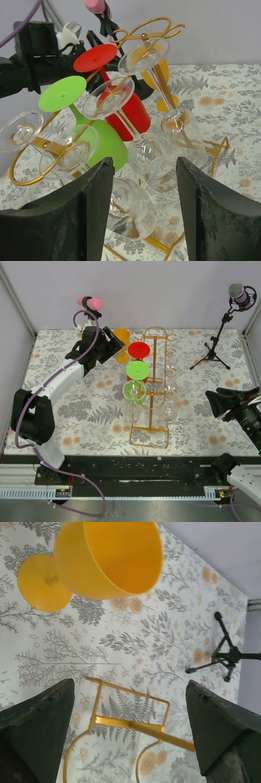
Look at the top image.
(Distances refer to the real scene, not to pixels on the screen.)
Euclidean distance point (141, 12) to point (238, 164): 57.5 centimeters.
point (200, 21) or point (148, 96) in front: Point (200, 21).
point (141, 12) camera distance: 78.0 centimeters.
point (238, 164) observed depth: 52.4 centimeters.
